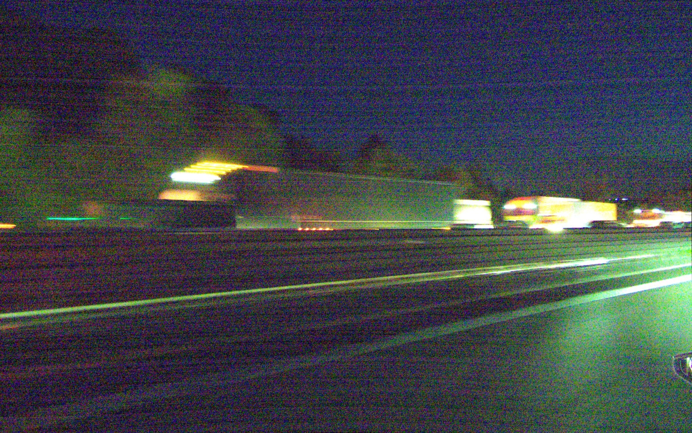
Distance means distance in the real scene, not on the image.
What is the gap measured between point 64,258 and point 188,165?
90.1 ft

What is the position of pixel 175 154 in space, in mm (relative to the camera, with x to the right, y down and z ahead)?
(-13075, -4691, 26817)

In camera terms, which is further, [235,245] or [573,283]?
[573,283]

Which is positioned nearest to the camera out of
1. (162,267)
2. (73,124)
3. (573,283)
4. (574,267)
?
(162,267)

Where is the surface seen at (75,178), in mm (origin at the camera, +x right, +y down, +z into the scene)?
(-18711, -2661, 24336)

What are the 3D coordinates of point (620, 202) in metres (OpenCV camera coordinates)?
(52.90, -3.00, 69.15)

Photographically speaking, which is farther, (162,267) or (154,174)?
(154,174)

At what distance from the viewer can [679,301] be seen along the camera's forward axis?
21.9 feet

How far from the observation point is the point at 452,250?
22.7 ft

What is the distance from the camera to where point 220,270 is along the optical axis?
4.61m

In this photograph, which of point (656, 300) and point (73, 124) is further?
point (73, 124)

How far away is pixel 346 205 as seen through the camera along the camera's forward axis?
61.8 ft

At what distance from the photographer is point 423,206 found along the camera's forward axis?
21884 mm

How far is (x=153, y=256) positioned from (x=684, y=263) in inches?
634

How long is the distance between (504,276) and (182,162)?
26930 mm

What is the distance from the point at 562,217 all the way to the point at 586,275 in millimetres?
25808

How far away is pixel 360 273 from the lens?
579 centimetres

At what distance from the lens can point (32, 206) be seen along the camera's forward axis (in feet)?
75.0

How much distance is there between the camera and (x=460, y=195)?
2365 cm

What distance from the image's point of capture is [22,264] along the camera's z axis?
3.64 metres

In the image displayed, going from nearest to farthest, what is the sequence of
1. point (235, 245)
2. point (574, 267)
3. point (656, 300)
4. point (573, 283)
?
point (235, 245), point (656, 300), point (573, 283), point (574, 267)

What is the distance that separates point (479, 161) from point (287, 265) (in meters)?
51.0

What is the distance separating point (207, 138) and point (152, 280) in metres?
27.9
